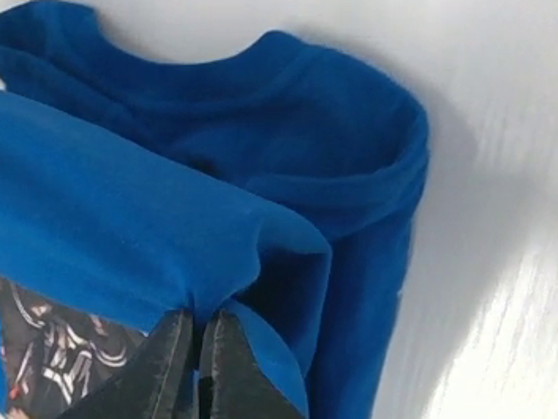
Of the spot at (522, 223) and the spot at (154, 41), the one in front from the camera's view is the spot at (522, 223).
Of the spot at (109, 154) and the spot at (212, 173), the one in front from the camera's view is the spot at (109, 154).
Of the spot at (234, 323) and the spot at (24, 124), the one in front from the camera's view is the spot at (234, 323).
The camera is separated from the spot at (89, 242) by 176 mm.
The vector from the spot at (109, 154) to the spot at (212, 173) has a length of 76 mm.
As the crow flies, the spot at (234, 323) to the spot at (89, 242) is 61 mm.
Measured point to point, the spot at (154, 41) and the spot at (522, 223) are 170 mm apart.
